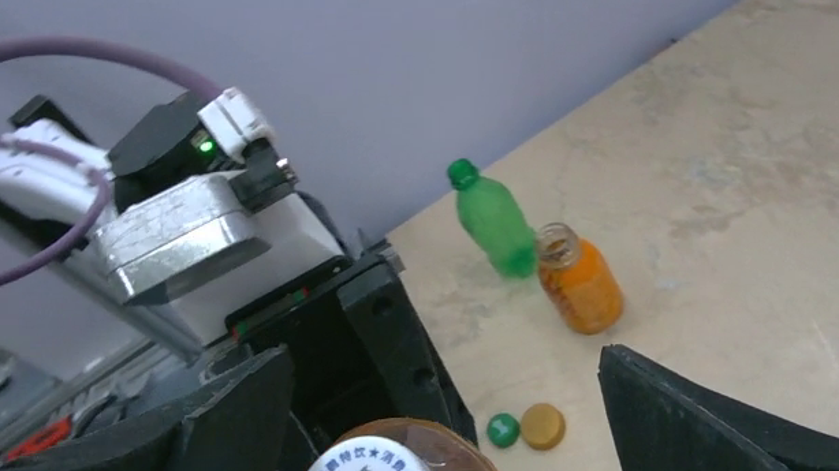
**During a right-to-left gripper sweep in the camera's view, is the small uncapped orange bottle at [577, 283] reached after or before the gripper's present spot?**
Before.

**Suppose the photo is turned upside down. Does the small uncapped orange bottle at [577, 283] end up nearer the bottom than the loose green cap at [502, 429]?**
Yes.

